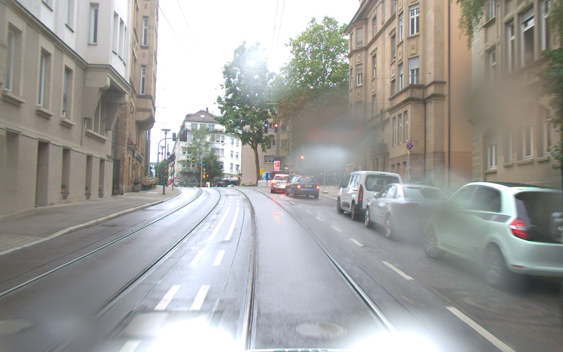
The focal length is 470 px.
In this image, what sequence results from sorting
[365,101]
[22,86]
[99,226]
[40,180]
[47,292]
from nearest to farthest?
[47,292]
[99,226]
[22,86]
[40,180]
[365,101]

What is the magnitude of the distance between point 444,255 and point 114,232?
7.82 m

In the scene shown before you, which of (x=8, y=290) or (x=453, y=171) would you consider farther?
(x=453, y=171)

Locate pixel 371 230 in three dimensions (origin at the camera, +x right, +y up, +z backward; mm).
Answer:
(2467, -1570, -13699)

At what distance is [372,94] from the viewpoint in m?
42.0

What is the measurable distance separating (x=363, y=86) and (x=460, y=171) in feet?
56.6

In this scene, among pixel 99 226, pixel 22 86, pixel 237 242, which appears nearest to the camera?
pixel 237 242

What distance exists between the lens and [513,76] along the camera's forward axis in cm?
1851

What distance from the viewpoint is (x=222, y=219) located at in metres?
15.4

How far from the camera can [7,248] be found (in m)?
9.16

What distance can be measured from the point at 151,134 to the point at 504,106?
3370cm

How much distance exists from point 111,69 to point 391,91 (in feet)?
73.5

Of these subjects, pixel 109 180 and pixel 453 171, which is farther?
pixel 453 171

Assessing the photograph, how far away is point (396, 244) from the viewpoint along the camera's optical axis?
1087cm

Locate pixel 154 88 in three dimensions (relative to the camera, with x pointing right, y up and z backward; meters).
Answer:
(-10.85, 6.65, -39.04)

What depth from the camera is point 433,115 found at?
28.9 metres

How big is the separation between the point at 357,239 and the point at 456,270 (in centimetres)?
358

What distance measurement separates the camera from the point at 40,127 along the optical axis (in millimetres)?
16799

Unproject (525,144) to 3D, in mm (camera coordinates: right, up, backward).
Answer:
(9074, 1027, -17955)

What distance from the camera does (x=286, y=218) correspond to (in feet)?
52.2

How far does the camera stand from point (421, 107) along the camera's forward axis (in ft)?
98.3

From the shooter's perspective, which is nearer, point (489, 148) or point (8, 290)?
point (8, 290)

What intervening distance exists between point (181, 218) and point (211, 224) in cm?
199
